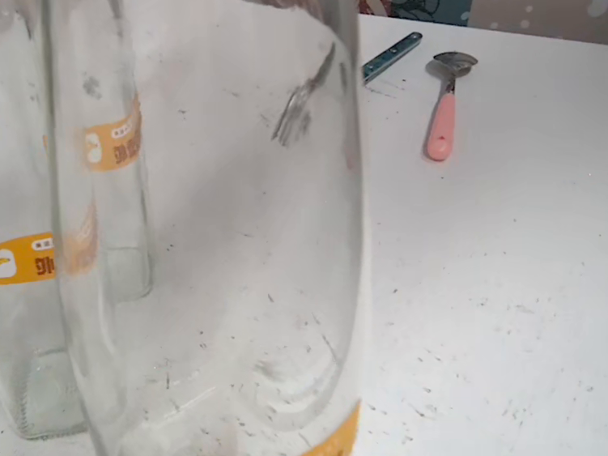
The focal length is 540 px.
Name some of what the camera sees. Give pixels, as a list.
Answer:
- bottle (211, 186)

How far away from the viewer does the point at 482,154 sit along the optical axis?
17.49 inches

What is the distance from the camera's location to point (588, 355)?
1.021 feet

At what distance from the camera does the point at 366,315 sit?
1.032 feet

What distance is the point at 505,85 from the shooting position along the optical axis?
0.53m

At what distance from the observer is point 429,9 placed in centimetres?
70.3

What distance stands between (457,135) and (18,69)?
372mm

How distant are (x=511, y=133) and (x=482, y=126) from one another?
0.02 metres

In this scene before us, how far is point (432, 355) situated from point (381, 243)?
0.08 meters

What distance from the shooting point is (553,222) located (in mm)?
389

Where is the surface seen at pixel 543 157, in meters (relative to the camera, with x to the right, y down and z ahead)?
(0.160, -0.046, 0.445)

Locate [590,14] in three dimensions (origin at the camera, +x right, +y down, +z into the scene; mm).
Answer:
(272, -199, 647)

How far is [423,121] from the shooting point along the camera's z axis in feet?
1.57

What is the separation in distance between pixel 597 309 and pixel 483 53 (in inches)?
12.12

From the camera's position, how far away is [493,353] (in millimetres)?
306
